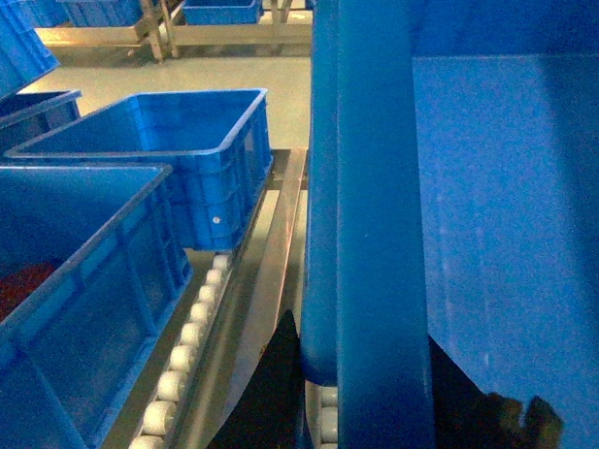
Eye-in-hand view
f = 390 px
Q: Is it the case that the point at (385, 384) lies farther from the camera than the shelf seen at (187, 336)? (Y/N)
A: N
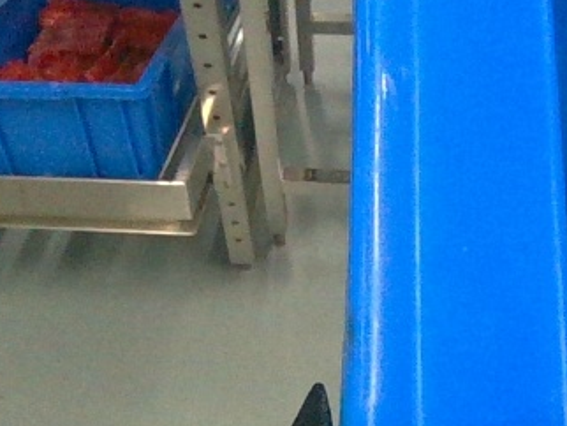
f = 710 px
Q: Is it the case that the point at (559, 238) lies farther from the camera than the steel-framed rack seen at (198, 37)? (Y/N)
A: N
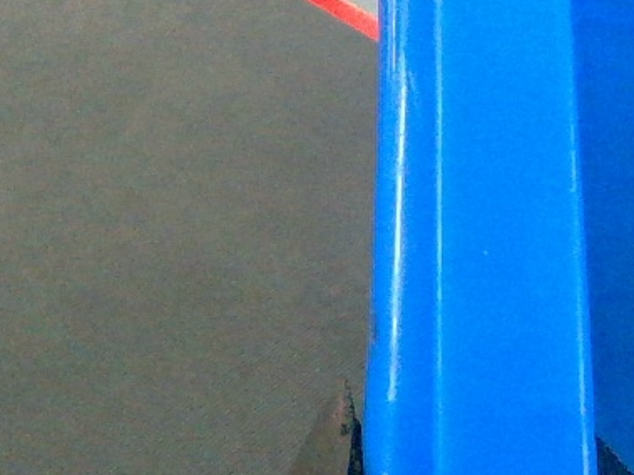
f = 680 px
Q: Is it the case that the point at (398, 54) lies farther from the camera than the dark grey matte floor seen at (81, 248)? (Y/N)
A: N
